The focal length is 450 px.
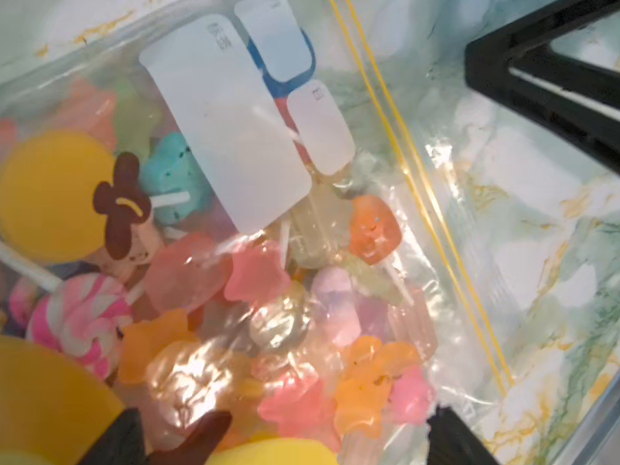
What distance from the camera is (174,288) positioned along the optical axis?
0.398ft

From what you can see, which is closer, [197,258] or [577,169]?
[197,258]

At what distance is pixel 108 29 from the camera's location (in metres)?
0.123

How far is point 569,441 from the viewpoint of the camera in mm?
234

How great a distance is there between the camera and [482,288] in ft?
0.652

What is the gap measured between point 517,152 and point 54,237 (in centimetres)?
18.3

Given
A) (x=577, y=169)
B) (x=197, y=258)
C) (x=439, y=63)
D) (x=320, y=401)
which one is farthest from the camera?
(x=577, y=169)

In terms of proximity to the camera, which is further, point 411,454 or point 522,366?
point 522,366

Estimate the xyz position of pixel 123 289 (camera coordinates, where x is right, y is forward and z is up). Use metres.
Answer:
(-0.047, 0.114, -0.013)

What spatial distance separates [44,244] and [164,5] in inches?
2.93

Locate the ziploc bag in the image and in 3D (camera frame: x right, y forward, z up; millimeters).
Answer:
(227,125), at (-24, 126, 29)

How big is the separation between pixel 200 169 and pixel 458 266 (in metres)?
0.117

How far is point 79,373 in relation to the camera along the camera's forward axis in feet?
0.344

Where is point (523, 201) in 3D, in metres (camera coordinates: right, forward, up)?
(0.093, 0.206, 0.014)

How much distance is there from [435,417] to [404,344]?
0.266 feet

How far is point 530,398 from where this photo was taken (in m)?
0.218

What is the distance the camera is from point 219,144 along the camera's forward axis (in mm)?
125

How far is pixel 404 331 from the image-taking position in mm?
172
